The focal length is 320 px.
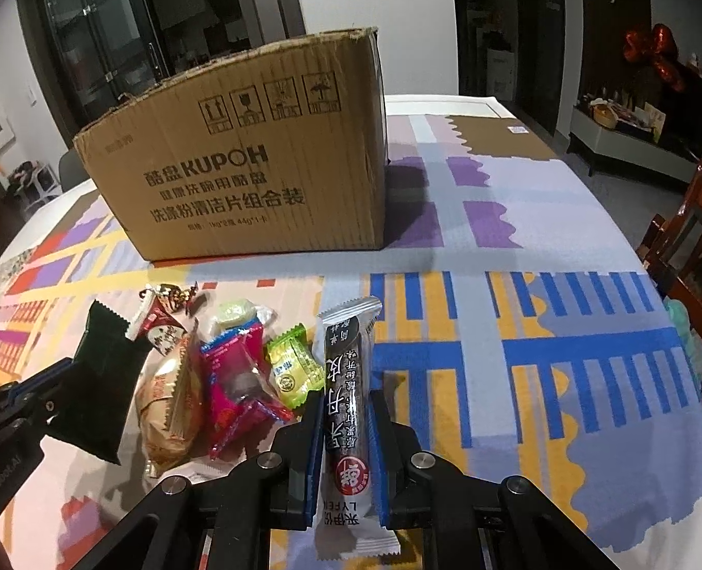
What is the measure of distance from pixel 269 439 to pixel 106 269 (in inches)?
11.56

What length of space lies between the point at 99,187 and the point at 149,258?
0.295 feet

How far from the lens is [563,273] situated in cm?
19.6

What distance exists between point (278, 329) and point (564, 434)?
180 mm

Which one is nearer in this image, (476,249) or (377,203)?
(377,203)

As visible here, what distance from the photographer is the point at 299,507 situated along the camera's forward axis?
5.8 cm

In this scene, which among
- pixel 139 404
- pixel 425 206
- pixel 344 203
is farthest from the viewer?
pixel 425 206

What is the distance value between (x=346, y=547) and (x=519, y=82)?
3.63 m

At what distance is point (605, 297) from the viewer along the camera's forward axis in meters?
0.18

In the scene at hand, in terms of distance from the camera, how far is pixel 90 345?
13.6 centimetres

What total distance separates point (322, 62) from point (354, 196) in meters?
0.09

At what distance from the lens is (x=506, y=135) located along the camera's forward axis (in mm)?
364

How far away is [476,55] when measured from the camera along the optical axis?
2.46m

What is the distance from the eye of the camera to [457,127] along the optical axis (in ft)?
1.28

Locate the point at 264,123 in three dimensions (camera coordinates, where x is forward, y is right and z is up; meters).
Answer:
(0.158, -0.048, 0.091)

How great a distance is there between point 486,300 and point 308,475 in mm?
160

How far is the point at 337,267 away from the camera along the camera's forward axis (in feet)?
0.74

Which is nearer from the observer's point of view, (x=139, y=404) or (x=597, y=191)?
(x=139, y=404)

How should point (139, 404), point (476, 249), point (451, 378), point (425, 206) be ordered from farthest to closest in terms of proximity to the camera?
1. point (425, 206)
2. point (476, 249)
3. point (451, 378)
4. point (139, 404)

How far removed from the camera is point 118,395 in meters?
0.15

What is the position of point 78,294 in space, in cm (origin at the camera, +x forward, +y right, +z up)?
(26.7, -31.4, -0.2)

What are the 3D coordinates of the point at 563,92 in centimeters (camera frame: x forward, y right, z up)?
(170.1, 161.7, 152.5)

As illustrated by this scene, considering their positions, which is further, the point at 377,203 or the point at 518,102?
the point at 518,102
